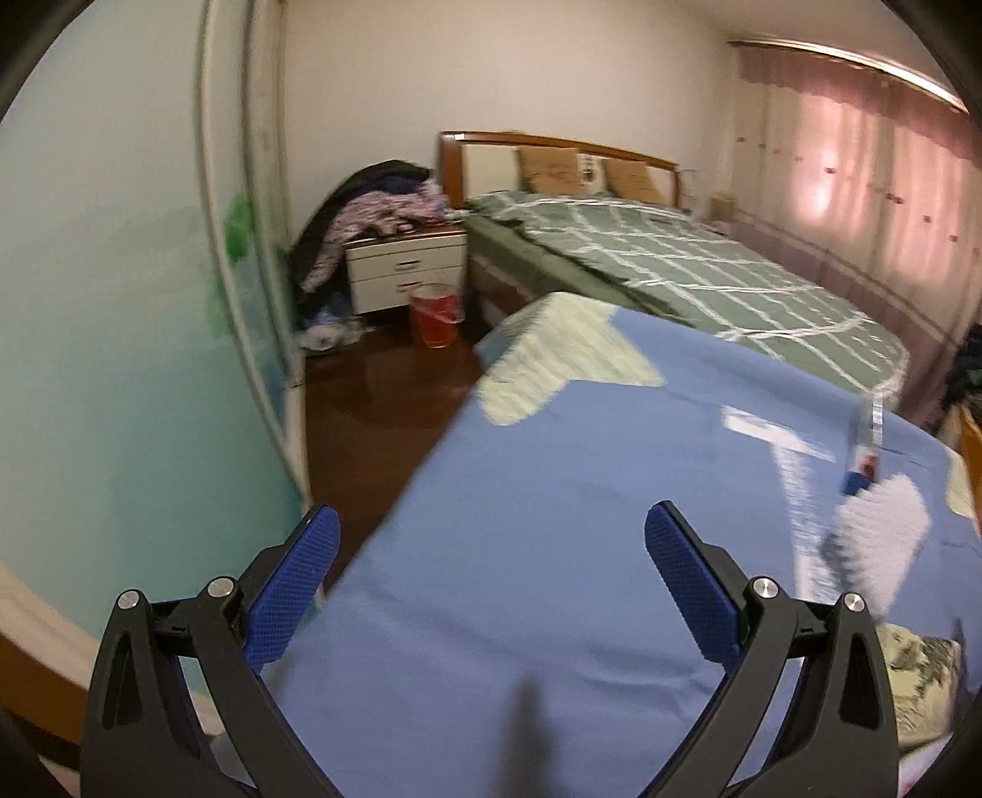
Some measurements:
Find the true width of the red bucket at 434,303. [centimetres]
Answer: Around 25 centimetres, I'd say.
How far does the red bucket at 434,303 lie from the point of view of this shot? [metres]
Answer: Roughly 1.69 metres.
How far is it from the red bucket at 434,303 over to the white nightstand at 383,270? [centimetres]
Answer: The distance is about 31 centimetres.
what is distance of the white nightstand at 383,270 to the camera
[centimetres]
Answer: Depth: 169 centimetres.
